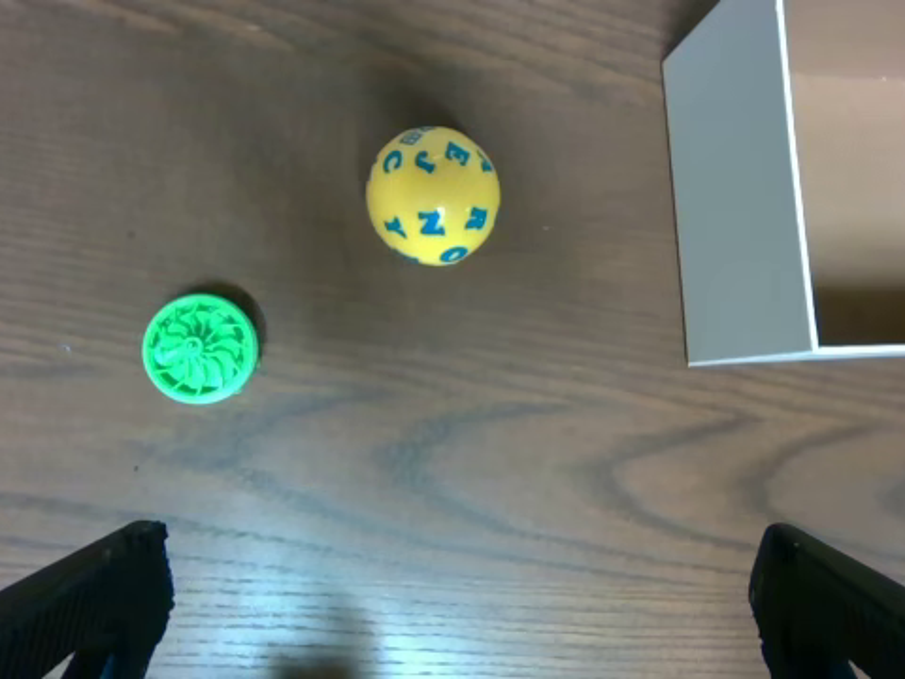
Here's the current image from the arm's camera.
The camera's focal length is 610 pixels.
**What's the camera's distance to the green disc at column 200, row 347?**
about 28.5 cm

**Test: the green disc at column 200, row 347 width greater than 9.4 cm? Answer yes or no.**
no

